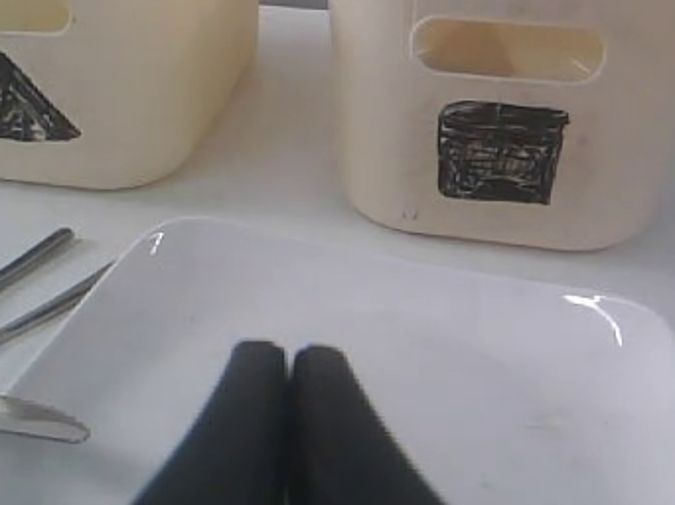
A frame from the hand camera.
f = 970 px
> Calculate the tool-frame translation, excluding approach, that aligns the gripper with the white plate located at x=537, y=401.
right: 9.6cm, down: 14.2cm
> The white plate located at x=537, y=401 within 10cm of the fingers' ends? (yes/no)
no
